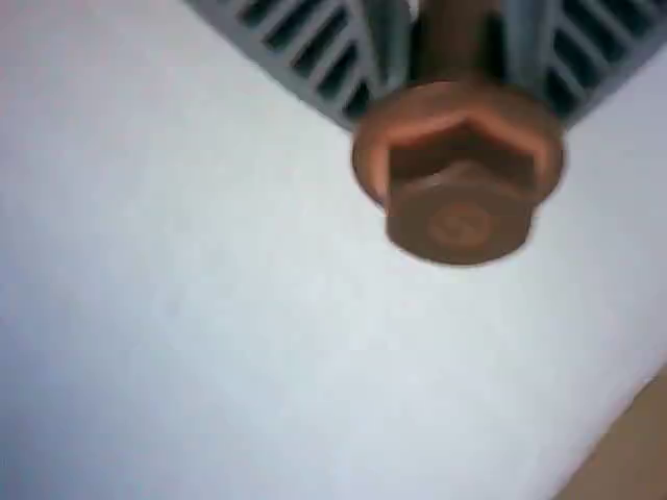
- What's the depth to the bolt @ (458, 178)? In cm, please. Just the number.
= 6.4
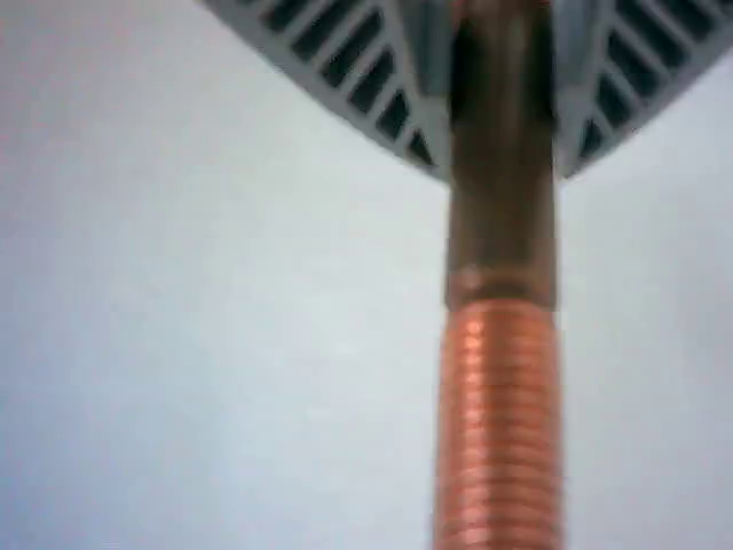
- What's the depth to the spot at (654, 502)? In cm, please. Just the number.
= 23.9
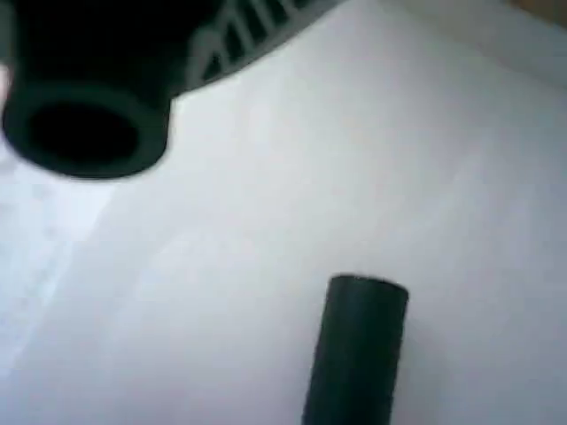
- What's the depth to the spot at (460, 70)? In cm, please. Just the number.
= 21.4
